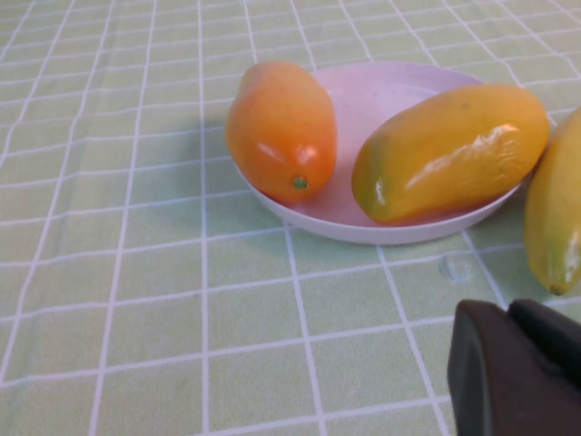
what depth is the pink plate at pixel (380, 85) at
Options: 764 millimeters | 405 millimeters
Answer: 405 millimeters
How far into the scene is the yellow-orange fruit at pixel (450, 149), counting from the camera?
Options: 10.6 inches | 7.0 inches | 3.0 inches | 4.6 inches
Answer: 10.6 inches
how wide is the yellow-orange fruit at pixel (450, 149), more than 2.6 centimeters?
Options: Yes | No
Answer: Yes
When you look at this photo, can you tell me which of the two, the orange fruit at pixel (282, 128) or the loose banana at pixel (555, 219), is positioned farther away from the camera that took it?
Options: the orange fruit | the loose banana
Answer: the orange fruit
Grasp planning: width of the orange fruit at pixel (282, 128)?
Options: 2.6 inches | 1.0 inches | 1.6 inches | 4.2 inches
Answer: 2.6 inches
